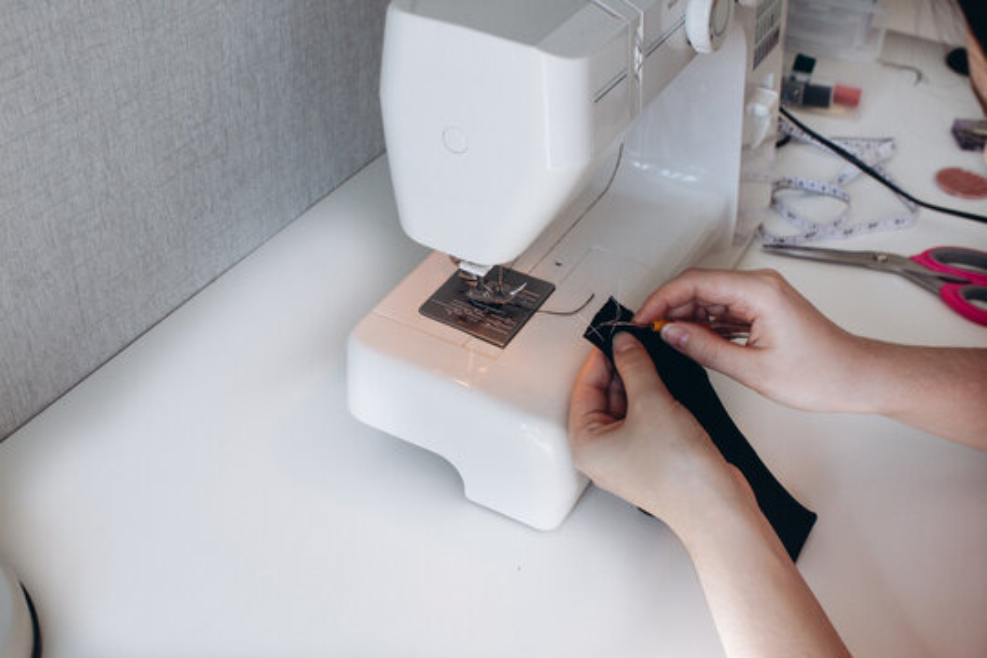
Question: What distance is the black fabric near <711, 421> from the camera at?
Answer: 103.7 cm.

Question: Depth estimate for the metal needle plate near <485, 313>, please.
Answer: 105.6 cm.

Question: What's the depth of the spot at pixel <86, 452> in this frame?
Answer: 107.5 cm.

Question: need distance the metal needle plate near <485, 313> to the black fabric near <711, 421>
Answer: 16.9 cm.

Question: Range to the spot at pixel <123, 291>?
Answer: 112.6 cm.

Question: Is it more than 140 cm from the camera to the spot at pixel <499, 419>?
Answer: No.

Question: Along the viewing direction, how far away is the spot at pixel <114, 375>?
Answer: 112.9 cm.

